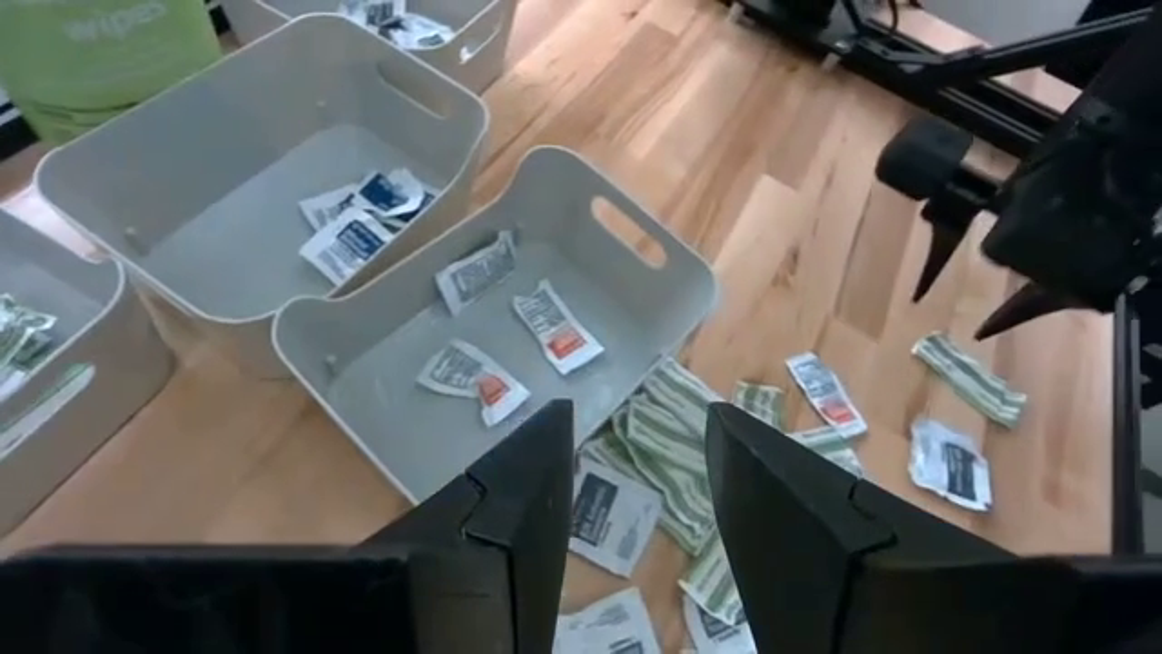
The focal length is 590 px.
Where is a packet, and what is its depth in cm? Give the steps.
Pixel: (571, 347)
Edges: (528, 297), (584, 364)
Size in pixels = sqrt((584 - 528)**2 + (364 - 297)**2) = 87 px
Real size ~ 5.6 cm
Distance = focal length * real size / size in pixels = 590 * 5.6 / 87 = 38.0 cm
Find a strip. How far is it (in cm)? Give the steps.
Pixel: (983, 389)
Edges: (919, 341), (1019, 416)
Size in pixels = sqrt((1019 - 919)**2 + (416 - 341)**2) = 125 px
Real size ~ 8.4 cm
Distance = focal length * real size / size in pixels = 590 * 8.4 / 125 = 39.6 cm
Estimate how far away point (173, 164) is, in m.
0.33
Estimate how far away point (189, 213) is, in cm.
35.3
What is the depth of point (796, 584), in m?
0.07
